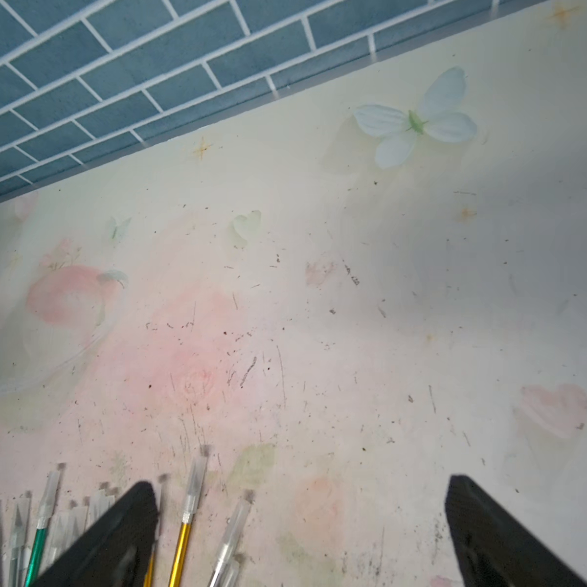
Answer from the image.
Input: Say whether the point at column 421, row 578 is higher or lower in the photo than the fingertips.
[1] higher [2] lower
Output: [2] lower
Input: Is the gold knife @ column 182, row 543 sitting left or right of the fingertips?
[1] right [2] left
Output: [2] left
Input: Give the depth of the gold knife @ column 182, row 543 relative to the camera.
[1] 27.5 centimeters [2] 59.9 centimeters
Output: [1] 27.5 centimeters
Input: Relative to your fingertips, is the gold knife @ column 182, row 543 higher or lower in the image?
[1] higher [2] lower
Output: [2] lower
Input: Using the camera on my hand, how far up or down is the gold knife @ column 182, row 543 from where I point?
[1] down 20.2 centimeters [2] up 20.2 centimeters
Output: [1] down 20.2 centimeters
